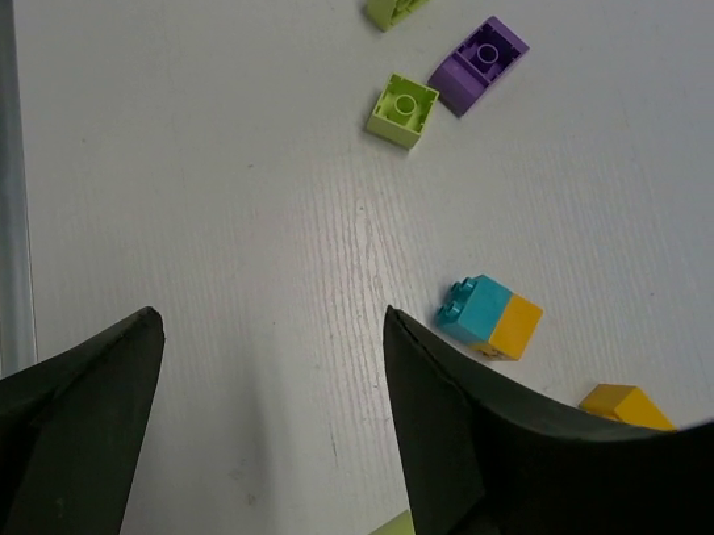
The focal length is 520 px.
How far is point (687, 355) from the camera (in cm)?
30.7
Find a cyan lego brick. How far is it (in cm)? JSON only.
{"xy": [475, 302], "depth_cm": 27.4}
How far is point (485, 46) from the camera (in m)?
0.316
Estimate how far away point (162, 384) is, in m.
0.287
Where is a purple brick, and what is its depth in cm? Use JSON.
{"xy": [493, 49], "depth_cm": 31.5}
